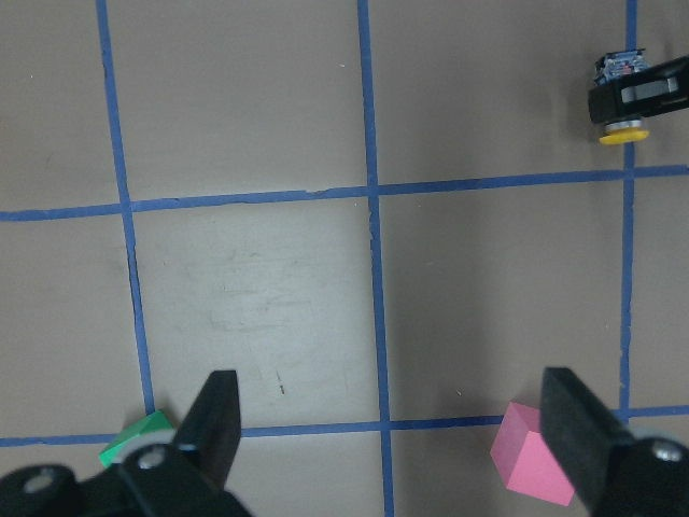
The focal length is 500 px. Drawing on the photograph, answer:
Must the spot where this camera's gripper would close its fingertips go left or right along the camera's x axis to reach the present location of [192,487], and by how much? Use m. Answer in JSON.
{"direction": "left", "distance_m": 0.039}

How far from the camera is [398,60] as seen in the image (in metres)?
0.458

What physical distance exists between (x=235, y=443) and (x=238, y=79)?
39.6 centimetres

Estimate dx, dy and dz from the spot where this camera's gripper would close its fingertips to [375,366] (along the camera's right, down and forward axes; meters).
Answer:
(0.011, 0.071, 0.342)

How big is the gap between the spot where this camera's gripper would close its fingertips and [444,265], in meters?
0.336

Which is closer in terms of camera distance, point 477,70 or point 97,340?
point 477,70

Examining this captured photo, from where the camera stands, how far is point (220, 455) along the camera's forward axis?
0.408ft

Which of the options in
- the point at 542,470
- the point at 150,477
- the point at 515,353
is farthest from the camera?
the point at 515,353

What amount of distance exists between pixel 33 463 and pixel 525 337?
523mm

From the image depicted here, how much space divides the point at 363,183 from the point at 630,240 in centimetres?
25.9

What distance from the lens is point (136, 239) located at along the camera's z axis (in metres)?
0.488

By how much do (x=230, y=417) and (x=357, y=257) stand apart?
1.166 feet

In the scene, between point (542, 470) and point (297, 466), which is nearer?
point (542, 470)

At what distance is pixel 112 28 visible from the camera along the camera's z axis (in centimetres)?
45.9

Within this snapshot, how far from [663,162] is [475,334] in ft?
0.778

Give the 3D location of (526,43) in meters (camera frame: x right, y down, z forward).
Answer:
(0.157, -0.192, 0.454)

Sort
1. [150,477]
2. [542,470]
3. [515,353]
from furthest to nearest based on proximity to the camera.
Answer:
[515,353] > [542,470] > [150,477]

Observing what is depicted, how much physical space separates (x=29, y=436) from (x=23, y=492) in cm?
53.3

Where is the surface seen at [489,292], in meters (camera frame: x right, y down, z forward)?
(0.132, 0.035, 0.488)

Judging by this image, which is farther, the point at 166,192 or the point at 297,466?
the point at 297,466

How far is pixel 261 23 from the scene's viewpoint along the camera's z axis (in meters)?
0.456

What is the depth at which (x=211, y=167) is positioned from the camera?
18.74 inches

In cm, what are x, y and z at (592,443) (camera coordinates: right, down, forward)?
(5.4, 4.2, 11.2)

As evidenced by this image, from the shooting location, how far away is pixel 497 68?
1.501ft

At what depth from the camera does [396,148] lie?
0.470m

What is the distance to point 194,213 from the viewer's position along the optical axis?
48.3cm

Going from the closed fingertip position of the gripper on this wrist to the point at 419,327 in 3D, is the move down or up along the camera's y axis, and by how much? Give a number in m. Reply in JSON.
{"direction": "down", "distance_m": 0.031}
